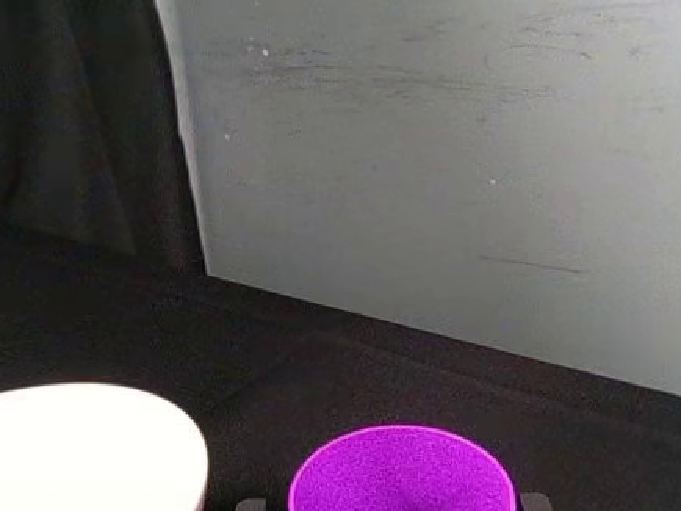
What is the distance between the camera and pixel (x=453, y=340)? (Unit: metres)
approx. 0.417 m
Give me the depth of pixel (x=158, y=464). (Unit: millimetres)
approx. 227 mm
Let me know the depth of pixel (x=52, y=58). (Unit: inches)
approx. 31.5 in
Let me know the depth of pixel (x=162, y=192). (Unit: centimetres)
approx. 89.7 cm
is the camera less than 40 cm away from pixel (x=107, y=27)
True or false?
false
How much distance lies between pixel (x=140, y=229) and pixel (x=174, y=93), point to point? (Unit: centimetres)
approx. 20.1 cm
